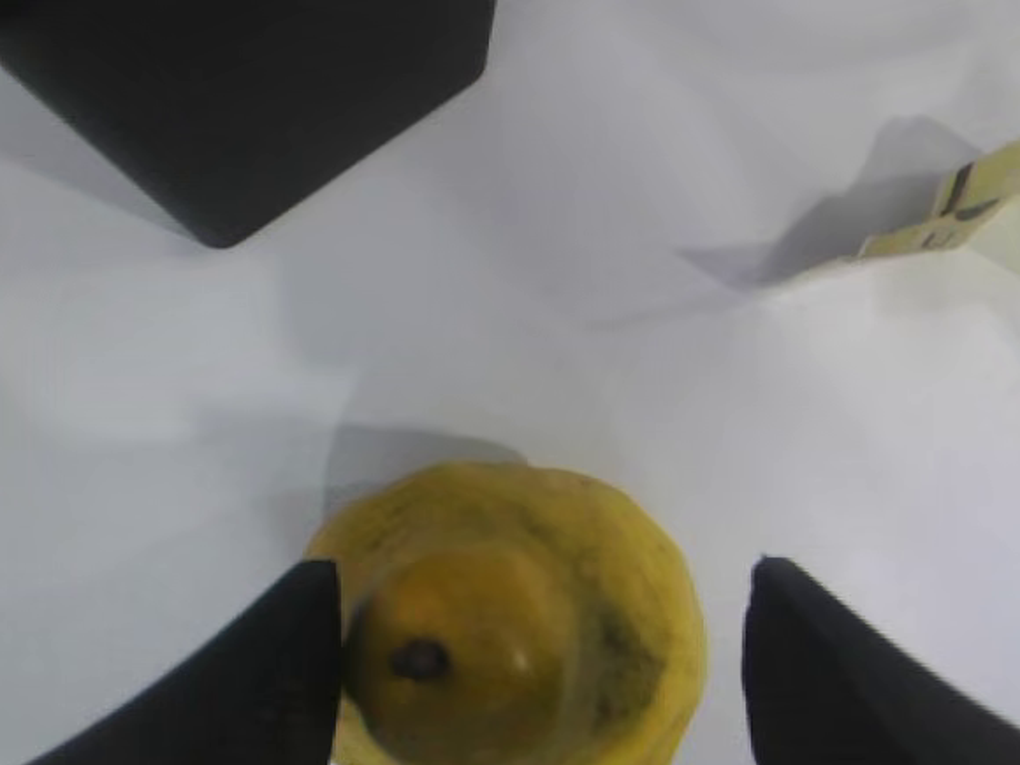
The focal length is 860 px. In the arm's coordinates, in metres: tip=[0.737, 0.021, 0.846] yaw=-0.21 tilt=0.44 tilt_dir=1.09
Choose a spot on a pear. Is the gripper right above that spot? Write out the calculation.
Pear: at (528, 651)
Where the gripper would land: (545, 620)
Offset right in the image ≈ -0.004 m
Offset up in the image ≈ -0.001 m
Image right, in the arm's axes = (cos(yaw), sin(yaw)) = (cos(-0.21), sin(-0.21)) = (0.978, -0.208)
Image up, in the arm's axes = (-sin(yaw), cos(yaw)) = (0.208, 0.978)
Move = offset right * image right + offset up * image up = -0.004 * (0.978, -0.208) + (-0.001) * (0.208, 0.978) = (-0.004, 0.000) m
Target = tip + move = (0.737, 0.021) + (-0.004, 0.000) = (0.733, 0.021) m
Distance to move = sqrt((-0.004)^2 + 0.000^2) = 0.004 m
Lined up (within 0.02 m)? 0.004 < 0.02, so yes
